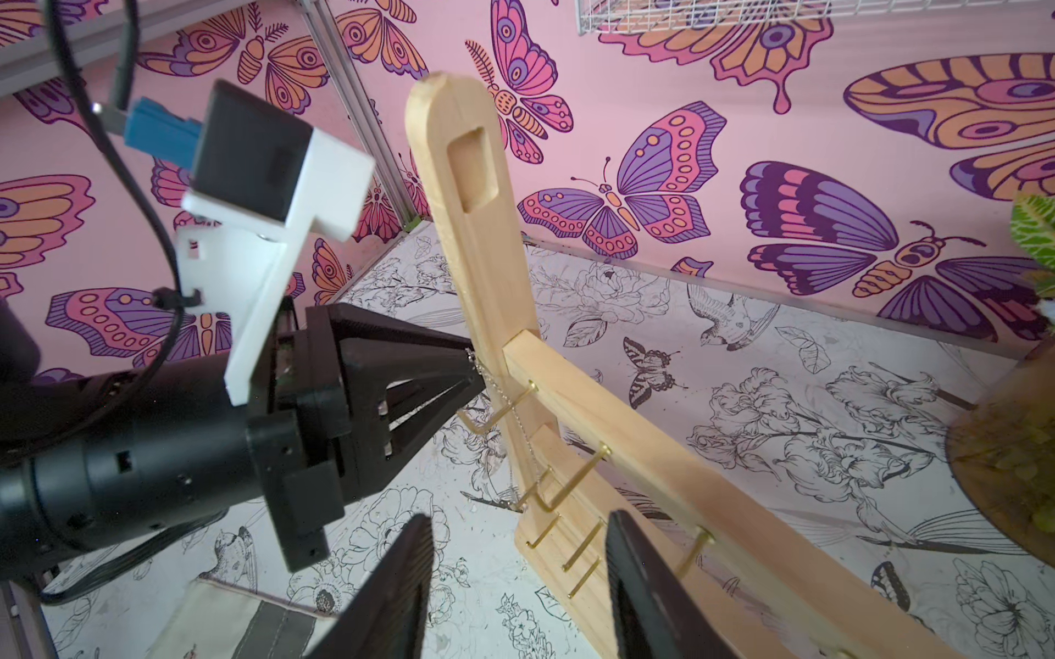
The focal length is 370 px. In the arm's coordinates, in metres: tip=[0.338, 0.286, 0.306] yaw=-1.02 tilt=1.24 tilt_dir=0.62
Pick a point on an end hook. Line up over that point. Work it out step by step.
End hook: at (501, 413)
Spot straight below the gripper: (596, 653)
Gap right in the image ≈ -0.022 m
Gap up in the image ≈ 0.071 m
Image right, in the arm's axes = (cos(yaw), sin(yaw)) = (cos(-1.02), sin(-1.02)) = (0.523, -0.852)
Image up, in the arm's axes = (-sin(yaw), cos(yaw)) = (0.852, 0.523)
Move = gap right * image right + gap up * image up = -0.022 * (0.523, -0.852) + 0.071 * (0.852, 0.523) = (0.049, 0.056) m
New position = tip + move = (0.338, 0.286) + (0.049, 0.056) = (0.387, 0.342) m
Distance to move = sqrt(0.049^2 + 0.056^2) = 0.074 m
Already lined up (within 0.02 m)? 0.074 >= 0.02, so no
